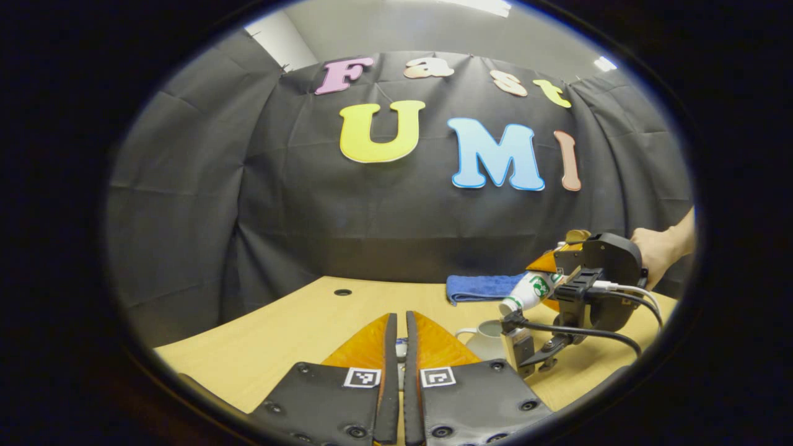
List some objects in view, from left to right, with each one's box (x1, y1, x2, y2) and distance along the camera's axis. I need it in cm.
1. yellow letter U: [340, 100, 426, 163], 67.3 cm
2. blue towel: [446, 271, 528, 306], 56.7 cm
3. blue letter M: [447, 118, 544, 191], 62.2 cm

